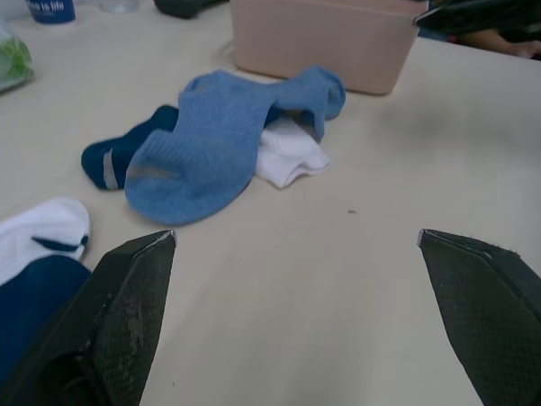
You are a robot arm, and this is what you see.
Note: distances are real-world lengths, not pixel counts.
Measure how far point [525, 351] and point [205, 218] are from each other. 23.1 centimetres.
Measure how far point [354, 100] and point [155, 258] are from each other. 40.5 centimetres.
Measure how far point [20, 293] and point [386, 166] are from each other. 30.1 centimetres.
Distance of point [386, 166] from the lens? 34.0 centimetres.
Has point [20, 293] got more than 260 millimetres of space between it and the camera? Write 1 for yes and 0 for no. 0
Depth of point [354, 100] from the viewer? 44.0 centimetres.
